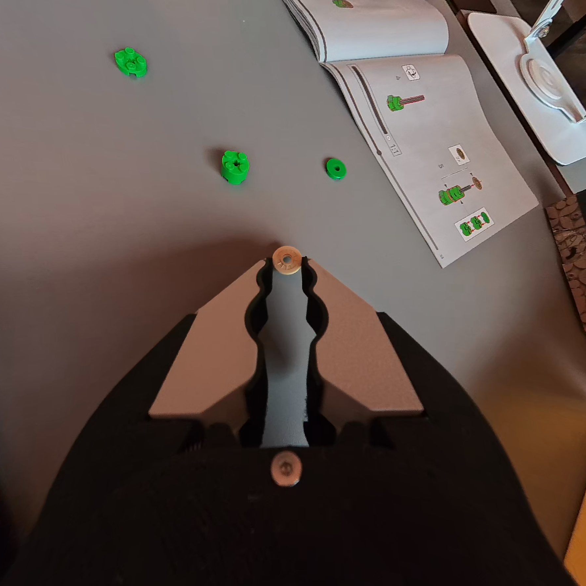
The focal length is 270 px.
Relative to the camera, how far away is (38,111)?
0.430ft

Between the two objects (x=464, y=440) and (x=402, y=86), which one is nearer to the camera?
(x=464, y=440)

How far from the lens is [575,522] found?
189 mm

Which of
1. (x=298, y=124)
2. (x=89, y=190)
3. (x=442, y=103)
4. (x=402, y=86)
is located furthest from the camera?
(x=442, y=103)

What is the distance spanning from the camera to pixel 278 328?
150 millimetres

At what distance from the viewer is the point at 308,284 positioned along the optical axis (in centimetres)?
12.8

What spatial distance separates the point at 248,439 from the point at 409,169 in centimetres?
22.9

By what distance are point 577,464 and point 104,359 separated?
0.324 meters

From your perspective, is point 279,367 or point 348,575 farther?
point 279,367

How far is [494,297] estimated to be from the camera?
0.714 feet

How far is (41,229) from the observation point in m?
0.121

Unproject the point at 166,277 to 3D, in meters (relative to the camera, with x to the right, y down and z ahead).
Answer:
(-0.065, -0.008, 0.135)

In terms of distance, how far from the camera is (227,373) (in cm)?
7.4

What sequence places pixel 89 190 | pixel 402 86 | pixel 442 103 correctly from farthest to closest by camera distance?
pixel 442 103 → pixel 402 86 → pixel 89 190

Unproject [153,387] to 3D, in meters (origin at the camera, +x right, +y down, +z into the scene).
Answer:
(-0.037, 0.025, 0.070)

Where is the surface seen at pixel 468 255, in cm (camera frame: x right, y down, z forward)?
(14.5, -3.2, 22.0)

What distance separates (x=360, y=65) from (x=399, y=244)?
0.531 ft

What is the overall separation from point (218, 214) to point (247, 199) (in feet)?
0.070

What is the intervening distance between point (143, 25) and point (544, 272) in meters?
0.375

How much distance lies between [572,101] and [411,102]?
1.006 ft

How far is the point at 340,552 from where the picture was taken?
42 mm

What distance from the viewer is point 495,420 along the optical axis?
0.617 feet

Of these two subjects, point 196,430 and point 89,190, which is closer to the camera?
point 196,430
